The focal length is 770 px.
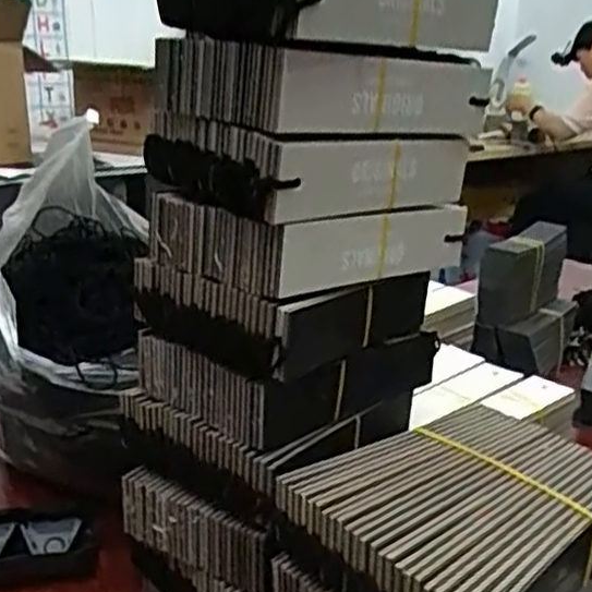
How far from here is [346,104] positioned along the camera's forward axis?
12.78 inches

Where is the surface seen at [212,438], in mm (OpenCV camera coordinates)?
(-40, 68, 365)

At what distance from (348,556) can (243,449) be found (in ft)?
0.273

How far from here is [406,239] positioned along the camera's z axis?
1.247 ft

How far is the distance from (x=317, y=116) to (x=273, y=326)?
91 millimetres

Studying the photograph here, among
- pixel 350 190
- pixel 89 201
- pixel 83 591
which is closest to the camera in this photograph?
pixel 350 190

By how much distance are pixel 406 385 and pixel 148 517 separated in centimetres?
15.4

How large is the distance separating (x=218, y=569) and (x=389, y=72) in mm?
248

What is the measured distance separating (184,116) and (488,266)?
0.436m

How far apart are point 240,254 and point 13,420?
28.7 cm

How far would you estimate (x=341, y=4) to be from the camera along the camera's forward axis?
30.5 cm

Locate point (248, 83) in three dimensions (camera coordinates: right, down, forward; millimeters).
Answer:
(-20, -90, 324)

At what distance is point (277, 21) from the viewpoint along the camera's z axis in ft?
0.985

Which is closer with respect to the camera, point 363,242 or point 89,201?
point 363,242

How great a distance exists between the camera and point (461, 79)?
1.203ft

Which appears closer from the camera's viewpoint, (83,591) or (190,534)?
(190,534)

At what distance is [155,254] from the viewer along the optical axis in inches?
15.04

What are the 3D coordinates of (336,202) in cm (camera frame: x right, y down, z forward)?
(1.8, -4.1, 33.9)

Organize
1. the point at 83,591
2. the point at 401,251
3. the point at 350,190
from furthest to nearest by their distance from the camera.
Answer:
the point at 83,591
the point at 401,251
the point at 350,190

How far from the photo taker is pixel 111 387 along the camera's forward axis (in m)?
0.474

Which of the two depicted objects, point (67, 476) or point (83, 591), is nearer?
point (83, 591)

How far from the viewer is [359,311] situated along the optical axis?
37.2 centimetres

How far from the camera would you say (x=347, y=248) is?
1.155 ft
